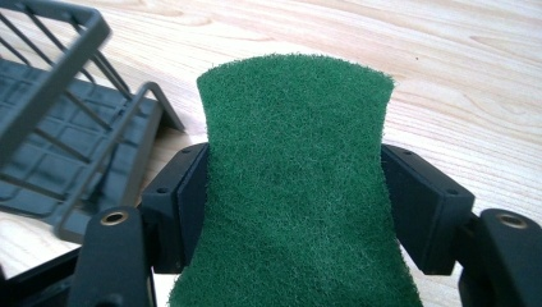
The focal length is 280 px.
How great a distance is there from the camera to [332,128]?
0.294 feet

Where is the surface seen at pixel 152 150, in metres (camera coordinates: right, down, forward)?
(-0.088, -0.002, 0.208)

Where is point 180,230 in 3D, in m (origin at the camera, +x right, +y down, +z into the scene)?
(-0.022, 0.019, 0.070)

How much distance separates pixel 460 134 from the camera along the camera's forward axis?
7.83 inches

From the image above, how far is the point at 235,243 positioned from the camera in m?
0.08

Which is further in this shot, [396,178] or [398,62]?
[398,62]

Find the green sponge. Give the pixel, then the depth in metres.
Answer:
(294, 186), 0.085 metres

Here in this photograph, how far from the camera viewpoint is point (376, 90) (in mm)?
95

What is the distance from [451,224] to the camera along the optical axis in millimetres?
68

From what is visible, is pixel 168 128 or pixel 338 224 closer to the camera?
pixel 338 224

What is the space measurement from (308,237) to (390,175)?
0.105ft

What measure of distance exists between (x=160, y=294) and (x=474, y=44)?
307 millimetres

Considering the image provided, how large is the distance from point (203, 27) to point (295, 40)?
0.288ft

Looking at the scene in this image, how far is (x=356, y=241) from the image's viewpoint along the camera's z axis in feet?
0.26

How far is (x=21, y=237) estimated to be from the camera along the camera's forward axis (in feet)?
0.61

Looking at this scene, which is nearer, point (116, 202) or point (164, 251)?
point (164, 251)

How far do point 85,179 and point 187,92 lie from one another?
0.12 metres

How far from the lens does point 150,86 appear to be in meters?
0.16
